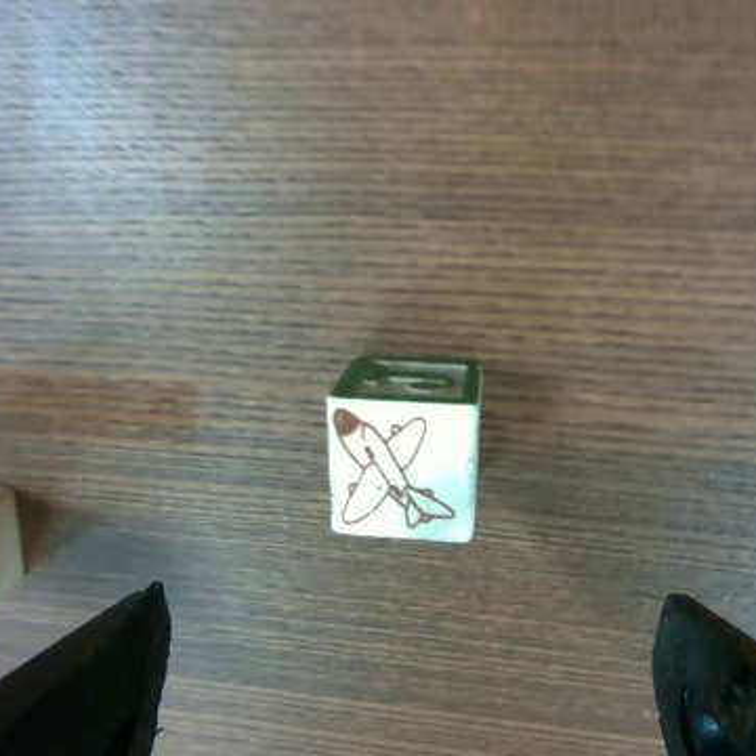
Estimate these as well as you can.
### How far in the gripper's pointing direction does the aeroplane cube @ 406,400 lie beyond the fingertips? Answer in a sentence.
Counting only the direction the gripper points, the aeroplane cube @ 406,400 is ahead of the jaw tips by 46 millimeters.

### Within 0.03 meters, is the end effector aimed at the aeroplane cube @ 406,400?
Yep

